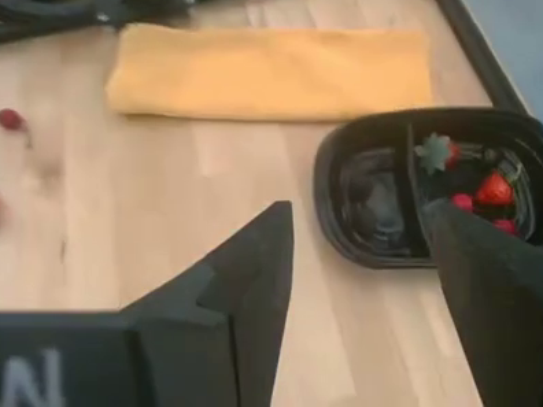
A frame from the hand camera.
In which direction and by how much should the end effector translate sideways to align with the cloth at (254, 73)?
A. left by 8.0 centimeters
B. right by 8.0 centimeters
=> A.
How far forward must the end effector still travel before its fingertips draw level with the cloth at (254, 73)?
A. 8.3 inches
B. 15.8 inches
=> B.
